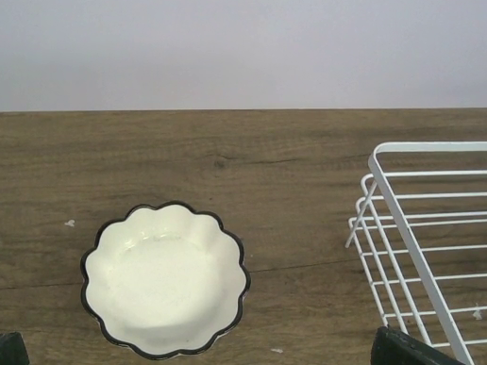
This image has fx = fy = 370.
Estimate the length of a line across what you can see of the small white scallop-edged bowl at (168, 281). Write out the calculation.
Physical size ≈ 13.6 cm
Edge pixels: (81, 293), (243, 267)
Size in the image = √((243 − 81)² + (293 − 267)²) = 164 px
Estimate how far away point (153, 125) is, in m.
0.46
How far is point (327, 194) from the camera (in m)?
0.42
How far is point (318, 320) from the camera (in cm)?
34.5
